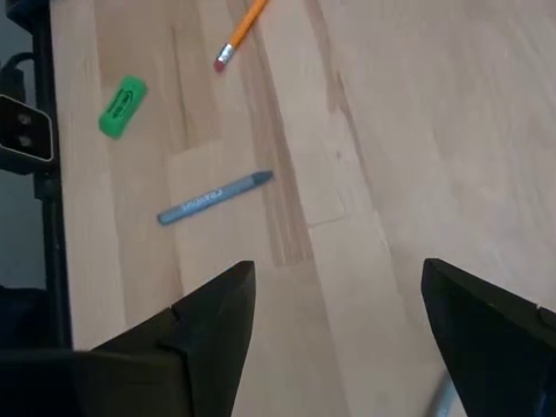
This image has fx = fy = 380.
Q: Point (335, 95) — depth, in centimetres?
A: 25.9 centimetres.
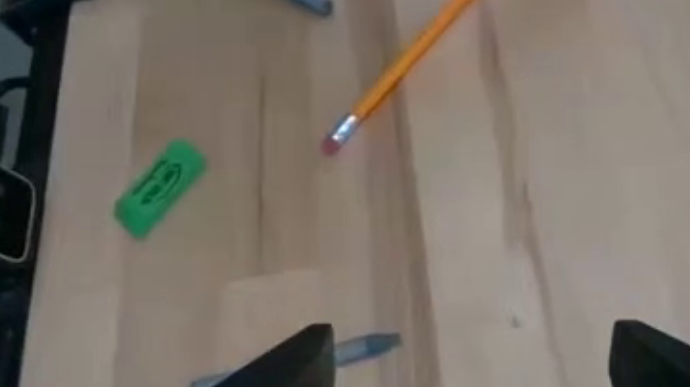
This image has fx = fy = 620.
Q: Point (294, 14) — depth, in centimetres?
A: 33.7 centimetres.
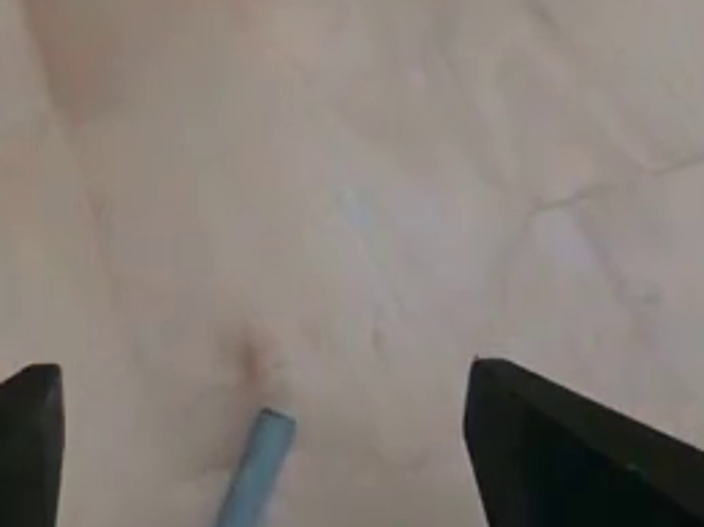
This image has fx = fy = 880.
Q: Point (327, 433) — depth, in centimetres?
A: 19.5 centimetres.
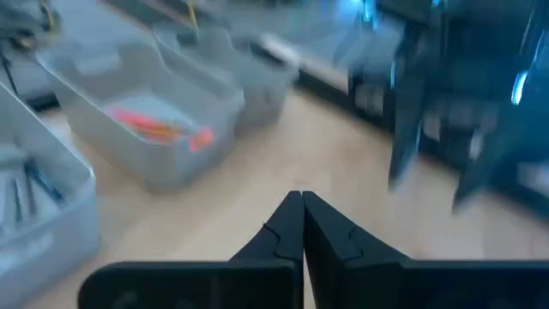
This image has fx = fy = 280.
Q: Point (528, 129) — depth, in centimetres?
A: 17.3 centimetres.
